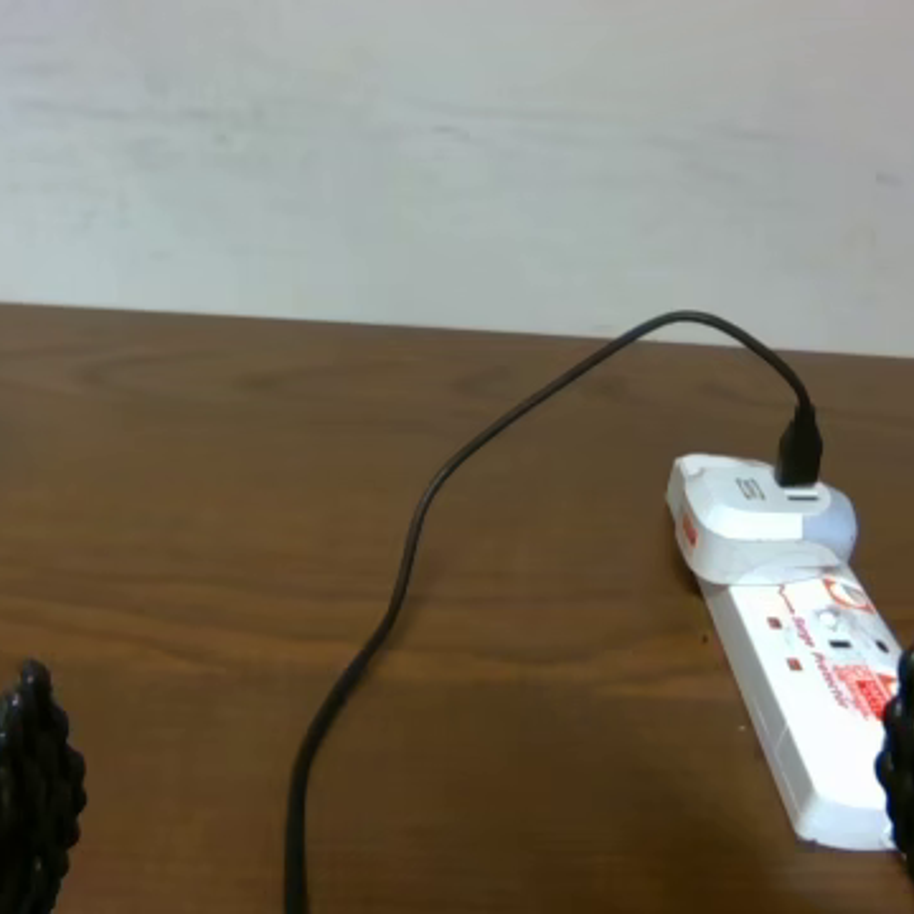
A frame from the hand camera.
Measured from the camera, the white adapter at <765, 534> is 13 inches away.
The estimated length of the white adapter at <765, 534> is 6 inches.
